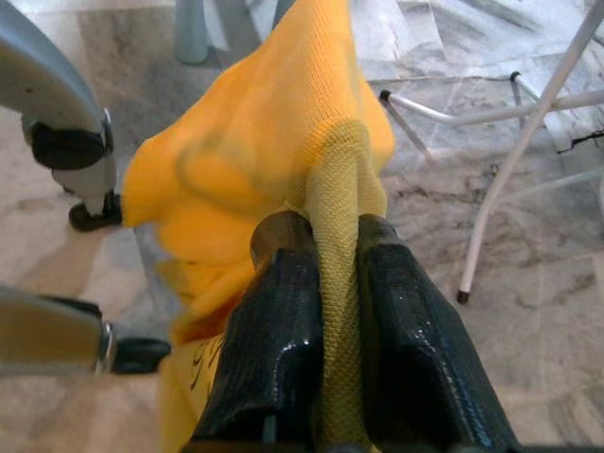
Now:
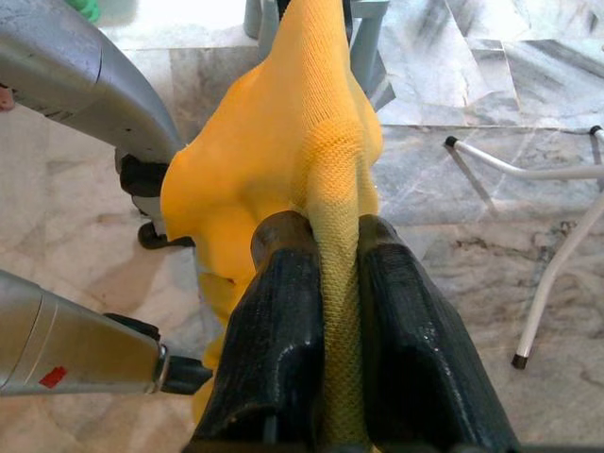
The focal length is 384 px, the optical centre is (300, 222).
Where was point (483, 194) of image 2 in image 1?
[419, 145]
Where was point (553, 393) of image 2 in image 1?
[493, 320]
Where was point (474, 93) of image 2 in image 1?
[403, 46]
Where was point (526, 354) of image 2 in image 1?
[468, 289]
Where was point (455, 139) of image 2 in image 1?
[388, 92]
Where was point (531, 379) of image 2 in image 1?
[474, 311]
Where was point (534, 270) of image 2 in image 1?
[470, 212]
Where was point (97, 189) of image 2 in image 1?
[14, 173]
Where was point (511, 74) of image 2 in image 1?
[437, 25]
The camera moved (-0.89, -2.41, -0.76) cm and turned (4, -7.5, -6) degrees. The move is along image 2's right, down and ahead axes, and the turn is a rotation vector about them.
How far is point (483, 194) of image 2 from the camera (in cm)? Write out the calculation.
In image 1: (419, 145)
Lens distortion: small
Corrected for the turn = (419, 145) rotated by (-4, 7.5, 6) degrees = (482, 185)
Disparity in y = 185 - 194 = -9 px, too small to triangulate
Depth by eye: about 100.9 cm
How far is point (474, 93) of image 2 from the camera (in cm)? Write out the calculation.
In image 1: (403, 46)
Lens distortion: small
Corrected for the turn = (403, 46) rotated by (-4, 7.5, 6) degrees = (472, 84)
Disparity in y = 84 - 93 = -9 px, too small to triangulate
Depth by eye: about 113.5 cm
